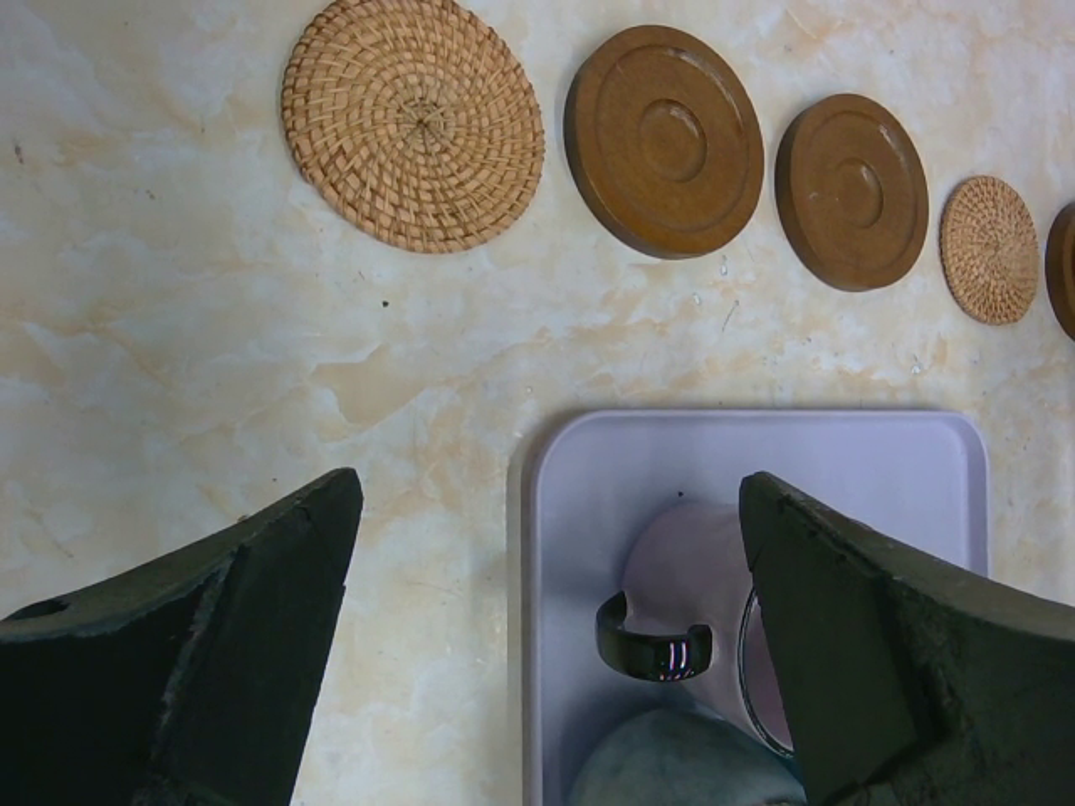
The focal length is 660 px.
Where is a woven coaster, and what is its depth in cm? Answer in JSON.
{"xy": [412, 116], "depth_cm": 26.0}
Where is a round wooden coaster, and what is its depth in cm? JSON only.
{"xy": [662, 135], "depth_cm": 30.9}
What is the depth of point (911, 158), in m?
0.378
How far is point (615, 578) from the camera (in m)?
0.297
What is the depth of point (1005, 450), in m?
0.429
